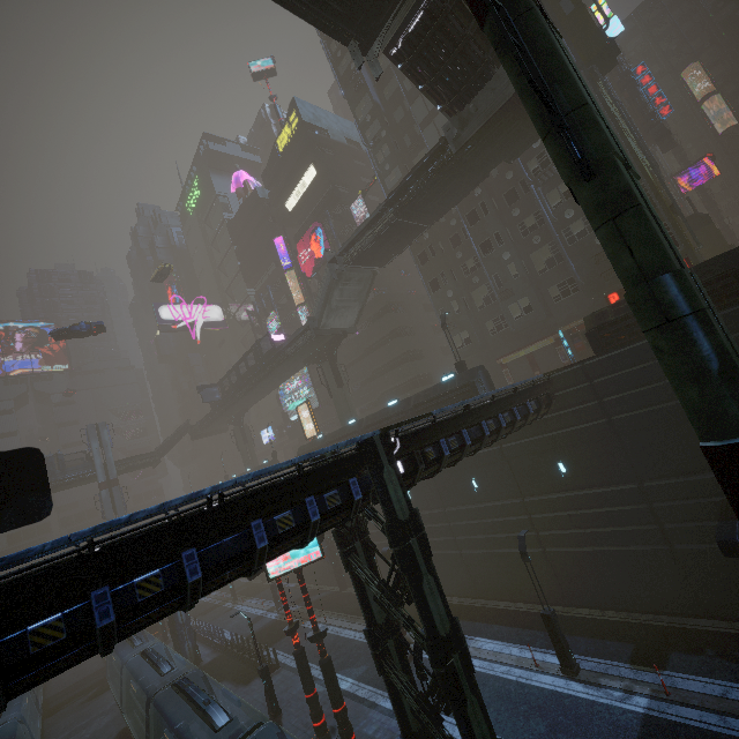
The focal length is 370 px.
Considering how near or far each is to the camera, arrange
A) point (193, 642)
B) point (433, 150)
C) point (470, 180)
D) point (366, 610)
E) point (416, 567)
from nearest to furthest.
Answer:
point (416, 567) → point (366, 610) → point (433, 150) → point (470, 180) → point (193, 642)

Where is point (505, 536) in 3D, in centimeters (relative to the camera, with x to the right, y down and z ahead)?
(816, 1004, 2223)

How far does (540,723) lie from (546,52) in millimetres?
20351

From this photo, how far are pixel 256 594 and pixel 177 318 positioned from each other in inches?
2172

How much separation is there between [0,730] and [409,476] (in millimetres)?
26582

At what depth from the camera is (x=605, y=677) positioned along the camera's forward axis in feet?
48.6

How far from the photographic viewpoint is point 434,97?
18.6m

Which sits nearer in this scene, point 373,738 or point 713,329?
point 713,329

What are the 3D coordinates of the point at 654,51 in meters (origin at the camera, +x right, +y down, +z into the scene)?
(44.46, -49.69, 57.72)

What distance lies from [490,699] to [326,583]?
2526 cm

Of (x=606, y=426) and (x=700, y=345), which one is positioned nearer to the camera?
(x=700, y=345)

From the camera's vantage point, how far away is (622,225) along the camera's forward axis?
5.57 metres

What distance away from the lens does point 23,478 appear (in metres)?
9.91

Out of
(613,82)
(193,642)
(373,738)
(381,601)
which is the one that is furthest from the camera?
(613,82)

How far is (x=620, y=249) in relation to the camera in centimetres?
562

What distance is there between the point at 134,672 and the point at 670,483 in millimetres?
31023

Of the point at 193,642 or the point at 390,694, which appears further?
the point at 193,642

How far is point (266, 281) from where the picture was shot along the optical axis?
6106cm

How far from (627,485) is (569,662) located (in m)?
7.99

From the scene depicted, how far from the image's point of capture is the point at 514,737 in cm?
1370

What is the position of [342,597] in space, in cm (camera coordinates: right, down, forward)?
(-243, 2039, 3303)

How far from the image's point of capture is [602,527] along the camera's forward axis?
18.5 meters

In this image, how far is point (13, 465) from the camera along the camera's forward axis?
389 inches
